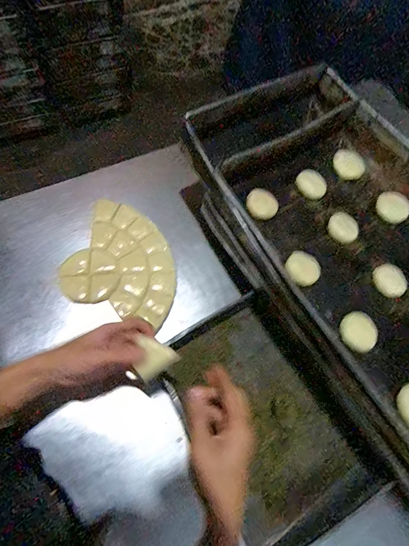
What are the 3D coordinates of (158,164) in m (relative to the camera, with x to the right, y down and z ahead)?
(-0.101, -0.236, 0.701)

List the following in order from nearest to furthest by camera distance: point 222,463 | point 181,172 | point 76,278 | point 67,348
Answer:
1. point 222,463
2. point 67,348
3. point 76,278
4. point 181,172

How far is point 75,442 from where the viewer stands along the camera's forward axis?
0.516 m

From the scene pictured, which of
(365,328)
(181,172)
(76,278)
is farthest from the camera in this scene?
(181,172)

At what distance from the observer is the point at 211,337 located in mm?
607

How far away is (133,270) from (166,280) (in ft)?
0.216

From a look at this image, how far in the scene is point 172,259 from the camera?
634mm

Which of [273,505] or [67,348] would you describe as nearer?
[67,348]

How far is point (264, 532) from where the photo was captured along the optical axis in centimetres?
50.5

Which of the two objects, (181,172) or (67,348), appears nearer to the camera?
(67,348)

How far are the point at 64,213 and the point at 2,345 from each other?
264mm

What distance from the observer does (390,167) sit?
2.047 feet

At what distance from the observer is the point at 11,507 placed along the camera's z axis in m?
0.467

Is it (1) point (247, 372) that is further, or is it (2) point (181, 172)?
(2) point (181, 172)

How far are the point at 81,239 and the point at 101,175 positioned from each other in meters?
0.154

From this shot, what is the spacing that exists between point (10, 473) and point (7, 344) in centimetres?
19.4

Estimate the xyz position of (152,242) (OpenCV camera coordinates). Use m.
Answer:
(-0.103, -0.061, 0.639)

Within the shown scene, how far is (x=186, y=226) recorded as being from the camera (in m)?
0.678

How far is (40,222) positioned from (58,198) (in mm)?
61

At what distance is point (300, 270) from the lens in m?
0.514

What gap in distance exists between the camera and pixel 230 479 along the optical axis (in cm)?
33.3

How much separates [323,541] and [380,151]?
67.9cm

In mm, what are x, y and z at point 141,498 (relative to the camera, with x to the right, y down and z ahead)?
(-97, 351, 500)
